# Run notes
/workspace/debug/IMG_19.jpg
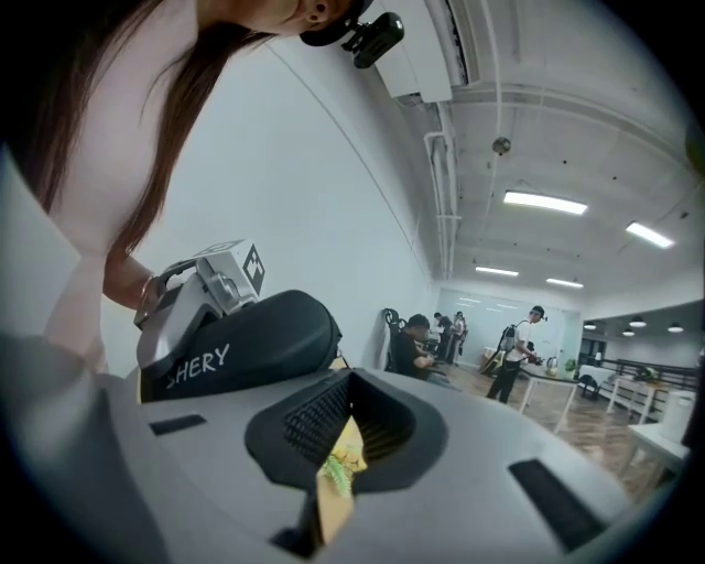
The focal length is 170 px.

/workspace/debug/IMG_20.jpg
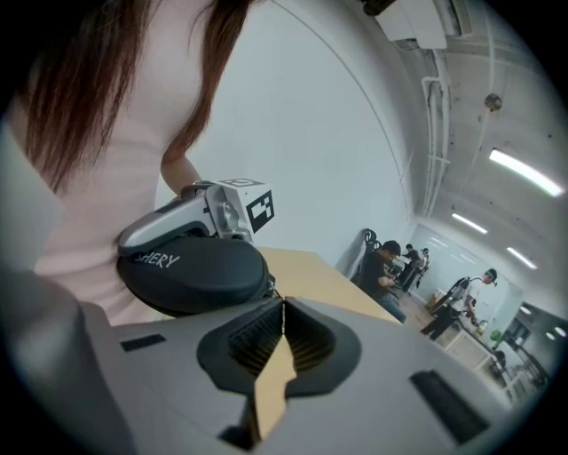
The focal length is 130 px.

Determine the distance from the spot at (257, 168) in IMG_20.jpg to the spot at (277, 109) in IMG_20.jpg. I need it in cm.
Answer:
Approximately 32cm
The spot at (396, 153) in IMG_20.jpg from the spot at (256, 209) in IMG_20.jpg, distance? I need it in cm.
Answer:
Approximately 208cm
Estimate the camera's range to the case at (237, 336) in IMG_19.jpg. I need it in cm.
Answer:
Approximately 8cm
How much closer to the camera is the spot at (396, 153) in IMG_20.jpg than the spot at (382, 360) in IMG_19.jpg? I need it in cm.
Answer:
86cm
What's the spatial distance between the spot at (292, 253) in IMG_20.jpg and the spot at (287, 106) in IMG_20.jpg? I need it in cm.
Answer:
Approximately 89cm
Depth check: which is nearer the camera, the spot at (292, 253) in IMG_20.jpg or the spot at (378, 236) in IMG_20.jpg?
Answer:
The spot at (292, 253) in IMG_20.jpg
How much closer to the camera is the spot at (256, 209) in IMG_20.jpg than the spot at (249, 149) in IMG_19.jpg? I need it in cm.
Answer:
29cm
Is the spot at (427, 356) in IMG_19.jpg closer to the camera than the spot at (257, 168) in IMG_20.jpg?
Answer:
No
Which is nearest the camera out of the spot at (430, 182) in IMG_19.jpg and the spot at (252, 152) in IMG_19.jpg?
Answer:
The spot at (252, 152) in IMG_19.jpg
